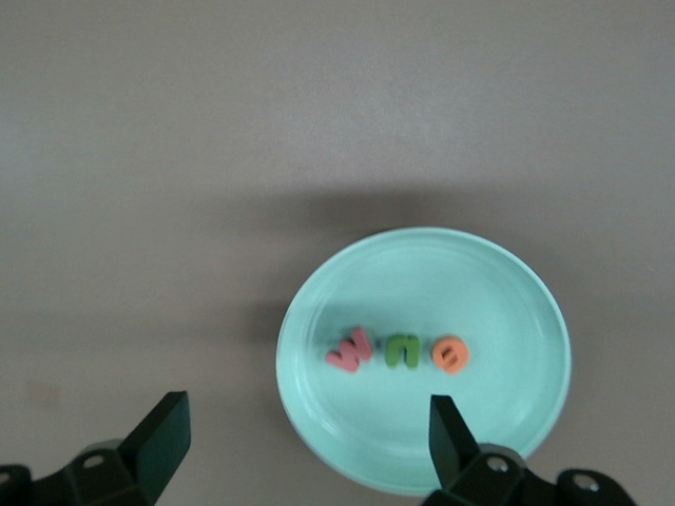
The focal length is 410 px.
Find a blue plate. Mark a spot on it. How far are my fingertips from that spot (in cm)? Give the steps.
Where the fingertips would meet: at (313, 403), depth ≈ 16.4 cm
Blue plate: at (429, 284), depth ≈ 28.4 cm
Ahead = object depth − fingertip depth = 28.4 − 16.4 = 12.0 cm
Right of the fingertips ≈ 7.3 cm
Down from the fingertips ≈ -3.9 cm
Total distance = √(ahead² + right² + down²) = √(12.0² + 7.3² + (-3.9)²) = 14.6 cm
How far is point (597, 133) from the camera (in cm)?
26.1
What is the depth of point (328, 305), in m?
0.290
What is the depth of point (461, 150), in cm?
27.0
